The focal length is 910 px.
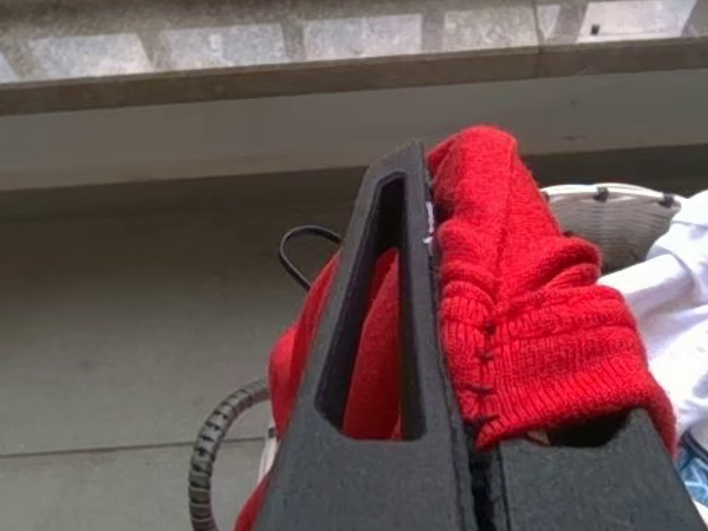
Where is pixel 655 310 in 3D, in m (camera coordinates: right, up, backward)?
(0.185, -0.027, -0.554)

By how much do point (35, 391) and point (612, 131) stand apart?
0.61m

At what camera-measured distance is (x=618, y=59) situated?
714mm

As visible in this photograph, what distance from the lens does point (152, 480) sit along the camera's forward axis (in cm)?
86.8

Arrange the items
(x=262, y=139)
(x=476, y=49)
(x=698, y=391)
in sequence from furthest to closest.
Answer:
1. (x=262, y=139)
2. (x=476, y=49)
3. (x=698, y=391)

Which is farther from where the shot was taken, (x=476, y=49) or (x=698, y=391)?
(x=476, y=49)

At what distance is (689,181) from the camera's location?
0.96 m

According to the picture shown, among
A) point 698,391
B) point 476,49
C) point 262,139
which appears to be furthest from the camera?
point 262,139

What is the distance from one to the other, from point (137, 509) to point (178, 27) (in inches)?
17.56

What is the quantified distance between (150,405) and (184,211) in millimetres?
204

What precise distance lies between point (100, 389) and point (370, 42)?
1.446 ft

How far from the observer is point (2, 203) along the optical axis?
923 millimetres

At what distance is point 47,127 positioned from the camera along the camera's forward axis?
772mm

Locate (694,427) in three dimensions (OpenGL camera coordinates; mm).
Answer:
(198, -94, -529)

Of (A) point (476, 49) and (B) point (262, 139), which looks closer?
(A) point (476, 49)

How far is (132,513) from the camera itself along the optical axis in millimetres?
859

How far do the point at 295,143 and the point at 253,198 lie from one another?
0.13 meters

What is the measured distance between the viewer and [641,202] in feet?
1.90

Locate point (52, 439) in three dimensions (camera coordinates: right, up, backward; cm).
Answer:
(-29.1, -16.8, -88.6)

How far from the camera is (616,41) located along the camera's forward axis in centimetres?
70.1

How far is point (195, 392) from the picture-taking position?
0.90 metres

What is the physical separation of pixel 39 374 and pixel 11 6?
0.37 meters

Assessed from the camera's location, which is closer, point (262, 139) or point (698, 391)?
point (698, 391)
